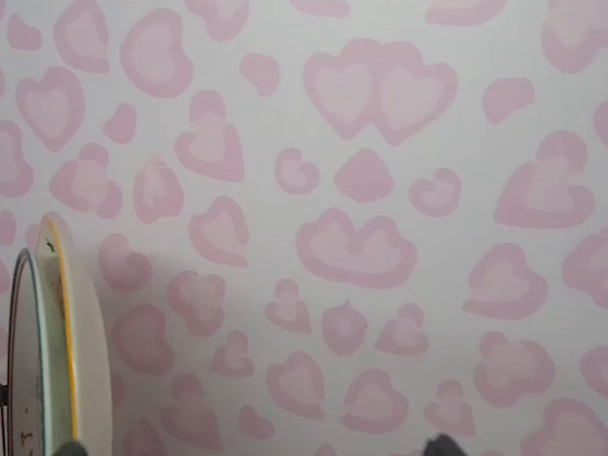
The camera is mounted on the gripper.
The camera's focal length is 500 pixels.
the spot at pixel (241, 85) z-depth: 42.8 cm
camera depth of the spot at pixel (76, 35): 43.5 cm
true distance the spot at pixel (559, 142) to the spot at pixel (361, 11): 17.9 cm
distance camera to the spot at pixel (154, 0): 41.8 cm
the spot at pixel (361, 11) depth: 40.0 cm
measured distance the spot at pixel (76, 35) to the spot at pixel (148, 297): 24.4 cm
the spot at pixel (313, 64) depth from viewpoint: 41.5 cm
